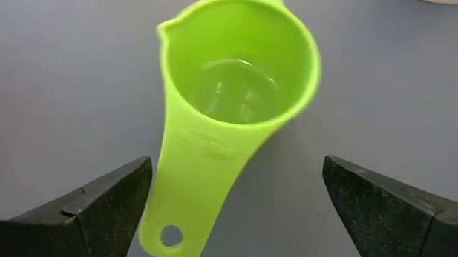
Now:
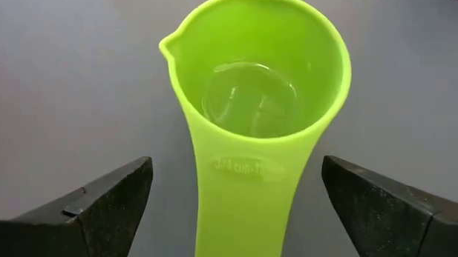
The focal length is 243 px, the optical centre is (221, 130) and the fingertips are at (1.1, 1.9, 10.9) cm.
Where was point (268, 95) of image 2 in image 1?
[252, 89]
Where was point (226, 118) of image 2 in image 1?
[214, 111]
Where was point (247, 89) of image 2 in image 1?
[232, 83]
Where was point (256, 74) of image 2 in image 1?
[240, 70]
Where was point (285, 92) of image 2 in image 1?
[266, 86]
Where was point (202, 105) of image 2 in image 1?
[190, 98]
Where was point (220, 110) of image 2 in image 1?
[207, 102]
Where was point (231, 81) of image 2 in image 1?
[218, 77]
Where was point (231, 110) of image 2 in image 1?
[218, 104]
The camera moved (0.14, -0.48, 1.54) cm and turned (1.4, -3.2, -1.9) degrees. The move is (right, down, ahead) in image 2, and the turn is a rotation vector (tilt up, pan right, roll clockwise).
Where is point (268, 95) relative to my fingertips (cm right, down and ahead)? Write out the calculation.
Match in image 1: (252, 89)
Lens distortion: small
With the camera's turn undone = (252, 89) rotated by (-1.4, 3.2, 1.9) degrees = (267, 96)
Parallax in x = 267 - 268 = -1 px, too small to triangulate
Depth ≈ 15.0 cm
Right of the camera = (x - centre x) * depth / focal length = (268 - 221) * 15.0 / 243 = 2.9 cm
Down from the camera = (y - centre y) * depth / focal length = (95 - 130) * 15.0 / 243 = -2.2 cm
From the fingertips = (right, down, depth) - fingertips = (2.9, -2.2, 15.0) - (1.1, 1.9, 10.9) = (1.8, -4.1, 4.1) cm
Between the fingers? no
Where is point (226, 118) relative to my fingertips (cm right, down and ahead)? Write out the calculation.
Match in image 1: (214, 111)
Lens distortion: small
With the camera's turn undone = (214, 111) rotated by (-1.4, 3.2, 1.9) degrees = (228, 117)
Parallax in x = 228 - 226 = 2 px, too small to triangulate
Depth ≈ 14.7 cm
Right of the camera = (x - centre x) * depth / focal length = (226 - 221) * 14.7 / 243 = 0.3 cm
Down from the camera = (y - centre y) * depth / focal length = (118 - 130) * 14.7 / 243 = -0.7 cm
From the fingertips = (right, down, depth) - fingertips = (0.3, -0.7, 14.7) - (1.1, 1.9, 10.9) = (-0.8, -2.6, 3.8) cm
Between the fingers? no
